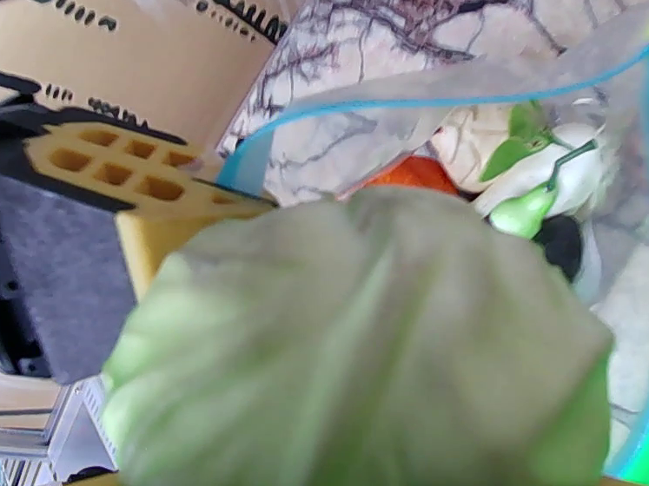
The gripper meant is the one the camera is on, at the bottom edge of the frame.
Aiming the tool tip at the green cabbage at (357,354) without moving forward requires 0.3 cm to the left and 3.3 cm up.
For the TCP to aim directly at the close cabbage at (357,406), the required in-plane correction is 0.3 cm to the left and 2.9 cm up.
